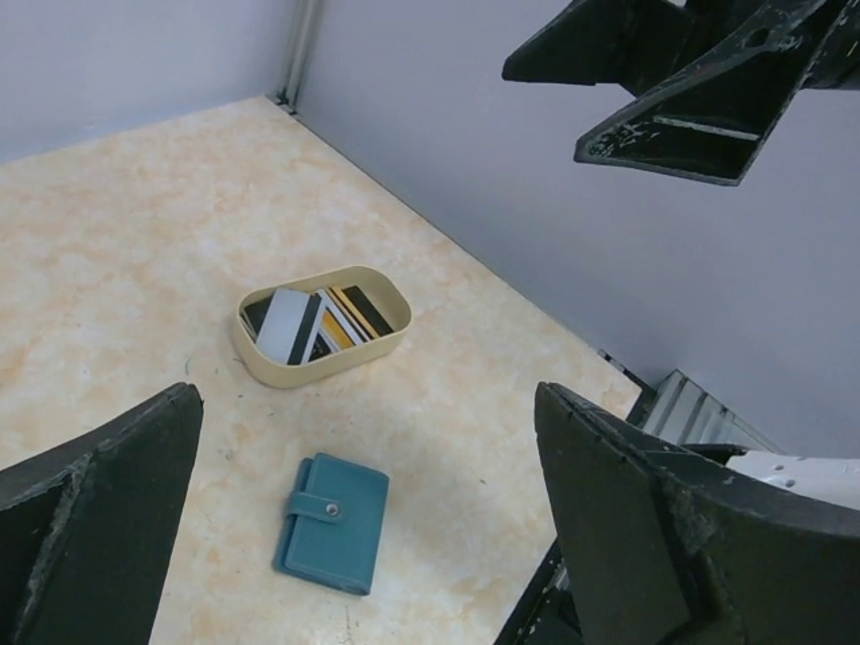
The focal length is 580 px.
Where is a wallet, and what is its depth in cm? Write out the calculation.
Pixel: (337, 500)
Opposite edges: (320, 584), (346, 463)
Apparent size = sqrt((346 - 320)^2 + (584 - 463)^2) = 124 px
Actual size ≈ 10.3 cm
Distance = focal length * actual size / apparent size = 580 * 10.3 / 124 = 48.2 cm
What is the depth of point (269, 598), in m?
0.443
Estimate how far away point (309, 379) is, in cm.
57.7
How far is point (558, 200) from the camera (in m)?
0.769
